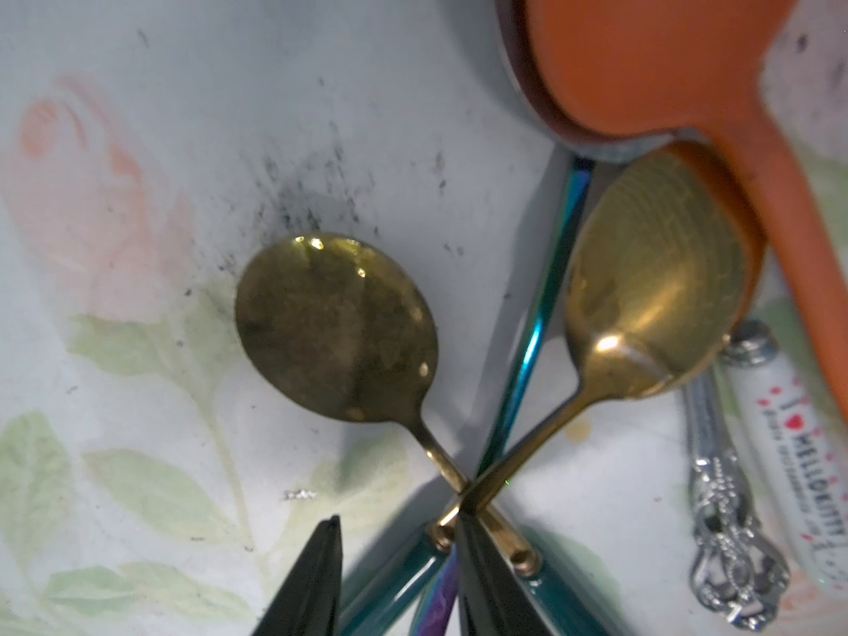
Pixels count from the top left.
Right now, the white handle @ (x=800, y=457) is 10 centimeters from the gripper tips.
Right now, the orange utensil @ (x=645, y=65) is 11 centimeters from the gripper tips.
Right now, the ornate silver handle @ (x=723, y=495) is 9 centimeters from the gripper tips.
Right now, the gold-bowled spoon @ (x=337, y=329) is 5 centimeters from the gripper tips.
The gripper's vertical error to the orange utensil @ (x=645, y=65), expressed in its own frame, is 10 centimeters up.
